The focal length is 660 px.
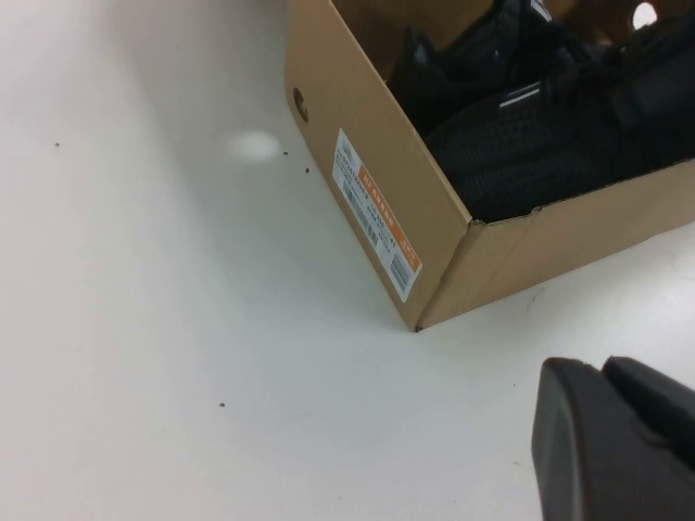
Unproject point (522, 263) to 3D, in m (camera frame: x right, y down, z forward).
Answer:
(0.108, -0.007, 0.397)

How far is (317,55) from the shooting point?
1.349ft

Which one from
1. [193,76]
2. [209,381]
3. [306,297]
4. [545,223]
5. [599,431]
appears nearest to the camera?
[599,431]

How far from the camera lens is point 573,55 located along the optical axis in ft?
1.459

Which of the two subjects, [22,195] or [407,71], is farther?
[22,195]

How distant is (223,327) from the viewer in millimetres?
408

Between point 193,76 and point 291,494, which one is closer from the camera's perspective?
point 291,494

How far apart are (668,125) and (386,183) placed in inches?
6.46

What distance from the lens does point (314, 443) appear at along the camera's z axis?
378 mm

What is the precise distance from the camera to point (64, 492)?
1.141 feet

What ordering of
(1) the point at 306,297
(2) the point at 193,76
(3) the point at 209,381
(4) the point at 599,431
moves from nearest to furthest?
1. (4) the point at 599,431
2. (3) the point at 209,381
3. (1) the point at 306,297
4. (2) the point at 193,76

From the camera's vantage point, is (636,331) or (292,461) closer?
(292,461)

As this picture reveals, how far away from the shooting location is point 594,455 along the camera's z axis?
79 mm

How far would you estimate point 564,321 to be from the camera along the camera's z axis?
0.443m

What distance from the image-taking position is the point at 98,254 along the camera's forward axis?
0.422 m

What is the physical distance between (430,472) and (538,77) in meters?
0.265

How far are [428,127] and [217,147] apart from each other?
0.154m

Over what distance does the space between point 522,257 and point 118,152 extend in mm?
284

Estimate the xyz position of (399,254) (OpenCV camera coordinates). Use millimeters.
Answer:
(34, -13, 398)

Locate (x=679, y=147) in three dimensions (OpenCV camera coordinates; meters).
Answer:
(0.192, -0.074, 0.380)

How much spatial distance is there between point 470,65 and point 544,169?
0.298ft

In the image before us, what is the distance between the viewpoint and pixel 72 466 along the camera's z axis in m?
0.355

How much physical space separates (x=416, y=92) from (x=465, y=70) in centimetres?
5.3
